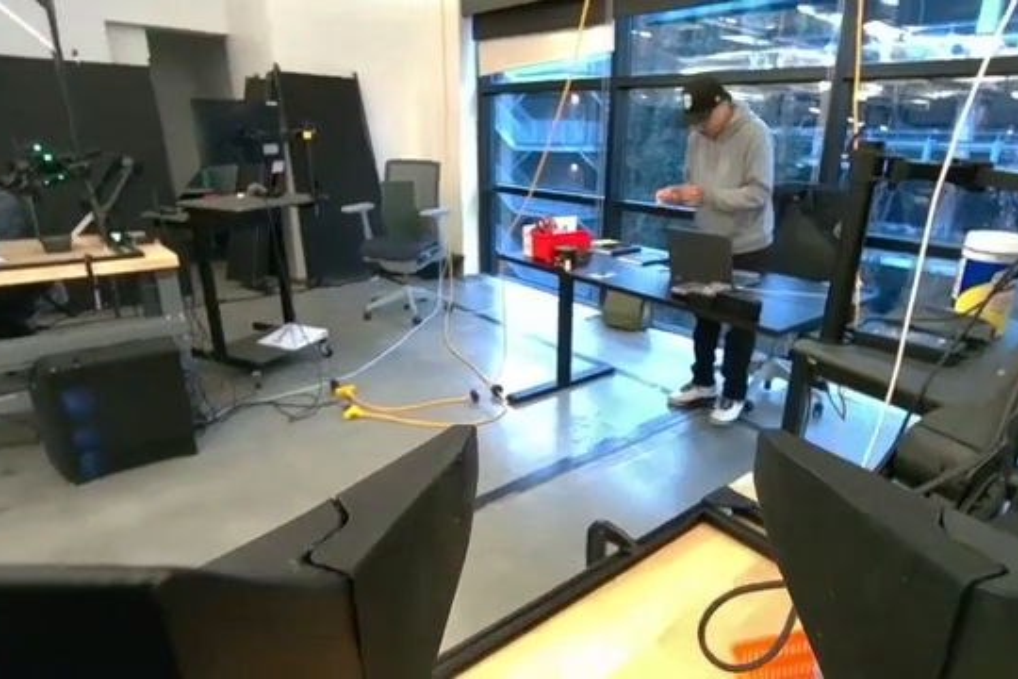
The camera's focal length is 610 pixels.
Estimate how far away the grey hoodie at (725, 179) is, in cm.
268.1
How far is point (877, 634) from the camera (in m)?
0.072
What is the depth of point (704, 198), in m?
2.705
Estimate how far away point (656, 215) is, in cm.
447.9
